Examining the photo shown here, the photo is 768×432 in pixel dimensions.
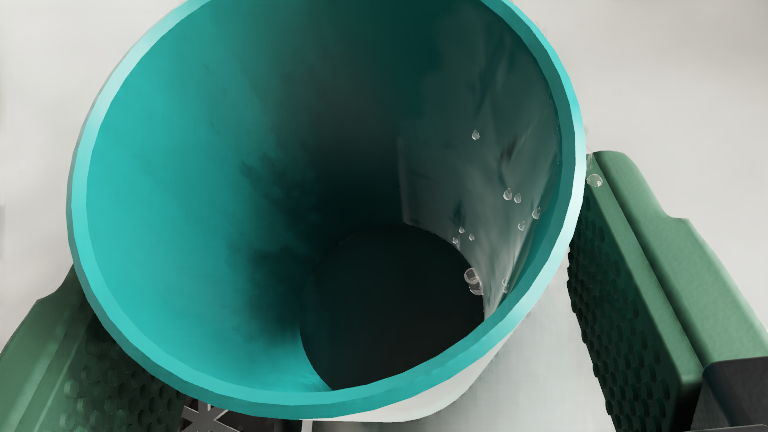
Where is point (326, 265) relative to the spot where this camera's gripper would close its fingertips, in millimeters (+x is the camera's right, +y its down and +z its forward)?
(-14, 7, 52)

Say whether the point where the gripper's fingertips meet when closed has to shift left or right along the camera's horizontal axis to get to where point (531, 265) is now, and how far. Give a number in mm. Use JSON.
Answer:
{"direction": "right", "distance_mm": 22}

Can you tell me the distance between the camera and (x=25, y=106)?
16.4 centimetres

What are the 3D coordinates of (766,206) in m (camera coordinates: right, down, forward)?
(0.103, -0.003, 0.164)

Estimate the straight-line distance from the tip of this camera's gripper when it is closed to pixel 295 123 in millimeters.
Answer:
33

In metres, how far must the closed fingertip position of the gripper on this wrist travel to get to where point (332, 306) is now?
0.051

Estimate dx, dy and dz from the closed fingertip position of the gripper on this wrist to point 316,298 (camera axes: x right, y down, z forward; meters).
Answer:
(-0.016, 0.016, 0.048)

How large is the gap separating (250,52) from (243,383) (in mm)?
60

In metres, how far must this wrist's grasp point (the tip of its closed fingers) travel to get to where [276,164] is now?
0.030

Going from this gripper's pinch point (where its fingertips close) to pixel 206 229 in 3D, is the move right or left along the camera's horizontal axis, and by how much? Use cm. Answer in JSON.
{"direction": "left", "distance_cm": 3.3}

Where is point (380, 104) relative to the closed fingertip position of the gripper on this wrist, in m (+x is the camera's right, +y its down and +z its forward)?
(0.003, -0.033, 0.001)

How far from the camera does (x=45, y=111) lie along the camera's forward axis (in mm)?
168

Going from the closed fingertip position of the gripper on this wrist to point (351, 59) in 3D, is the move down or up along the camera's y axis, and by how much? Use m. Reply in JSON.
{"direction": "up", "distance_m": 0.039}

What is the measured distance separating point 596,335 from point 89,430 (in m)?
0.090

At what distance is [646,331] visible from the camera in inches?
3.37

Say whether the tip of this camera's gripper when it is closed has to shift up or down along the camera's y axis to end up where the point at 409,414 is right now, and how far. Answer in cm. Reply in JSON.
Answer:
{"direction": "down", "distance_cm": 3.0}

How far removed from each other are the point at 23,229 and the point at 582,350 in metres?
0.163

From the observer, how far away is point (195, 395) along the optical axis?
0.074m

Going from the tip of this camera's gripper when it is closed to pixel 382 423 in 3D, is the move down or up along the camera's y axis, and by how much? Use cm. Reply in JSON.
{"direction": "down", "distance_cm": 4.9}

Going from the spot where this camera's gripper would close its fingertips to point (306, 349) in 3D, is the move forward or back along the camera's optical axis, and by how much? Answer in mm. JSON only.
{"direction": "forward", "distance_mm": 42}
